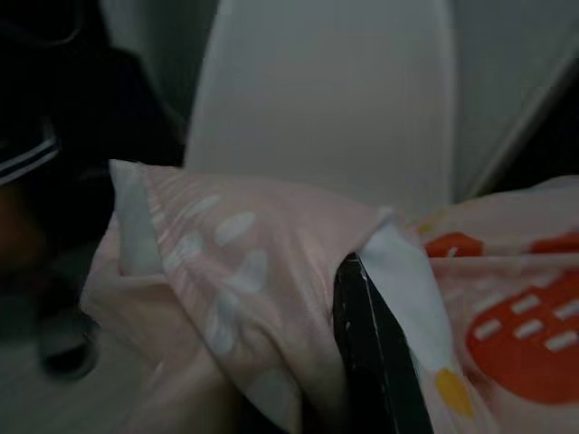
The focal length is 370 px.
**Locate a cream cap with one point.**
not visible

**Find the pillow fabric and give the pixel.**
<225, 262>

